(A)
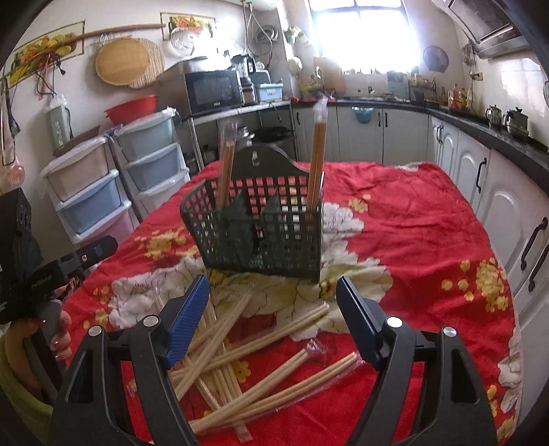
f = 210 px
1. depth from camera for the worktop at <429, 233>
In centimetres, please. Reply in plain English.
I'd say 27.2 centimeters.
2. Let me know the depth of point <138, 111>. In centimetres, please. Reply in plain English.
Roughly 72.6 centimeters from the viewpoint.
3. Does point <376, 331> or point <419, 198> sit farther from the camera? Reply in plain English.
Point <419, 198> is further.
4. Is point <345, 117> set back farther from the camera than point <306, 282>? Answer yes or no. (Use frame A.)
yes
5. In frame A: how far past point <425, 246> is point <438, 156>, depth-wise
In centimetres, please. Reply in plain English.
Point <438, 156> is farther by 77.1 centimeters.
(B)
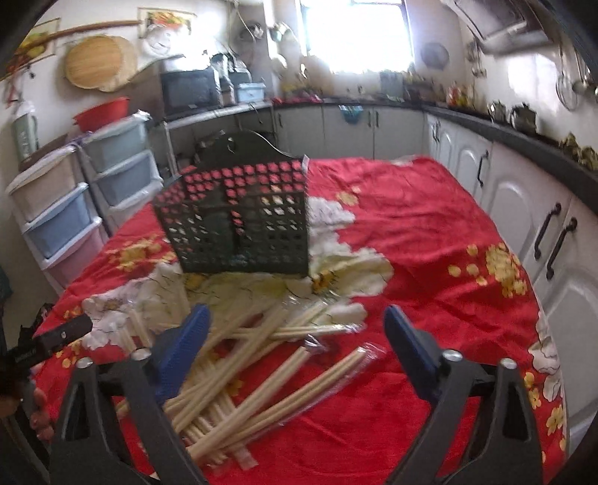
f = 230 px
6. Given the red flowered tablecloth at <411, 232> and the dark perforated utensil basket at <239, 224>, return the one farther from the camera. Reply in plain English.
The red flowered tablecloth is more distant.
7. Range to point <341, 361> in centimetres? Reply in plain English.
About 16.6 centimeters from the camera.
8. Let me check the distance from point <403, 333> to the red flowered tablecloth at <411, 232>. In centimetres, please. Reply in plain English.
Around 24.7 centimeters.
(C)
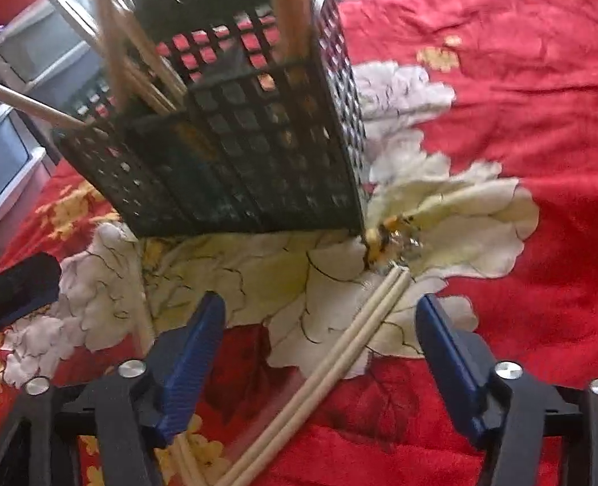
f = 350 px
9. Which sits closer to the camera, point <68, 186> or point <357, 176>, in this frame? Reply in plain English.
point <357, 176>
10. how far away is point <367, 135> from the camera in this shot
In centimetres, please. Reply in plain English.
Point <367, 135> sits about 23.3 centimeters away.
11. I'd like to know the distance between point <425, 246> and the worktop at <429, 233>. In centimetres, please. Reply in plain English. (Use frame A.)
Roughly 3.4 centimeters in a straight line.
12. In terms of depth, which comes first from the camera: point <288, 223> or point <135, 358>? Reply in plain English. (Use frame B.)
That's point <135, 358>.
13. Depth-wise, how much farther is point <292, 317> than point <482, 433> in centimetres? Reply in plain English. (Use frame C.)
About 11.1 centimeters.
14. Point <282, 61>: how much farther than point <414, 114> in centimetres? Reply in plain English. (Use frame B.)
34.1 centimeters farther.
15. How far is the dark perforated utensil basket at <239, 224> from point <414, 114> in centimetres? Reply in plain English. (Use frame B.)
Looks like 178.5 centimeters.
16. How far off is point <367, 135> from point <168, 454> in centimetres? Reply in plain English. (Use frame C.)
23.2 centimeters or so.
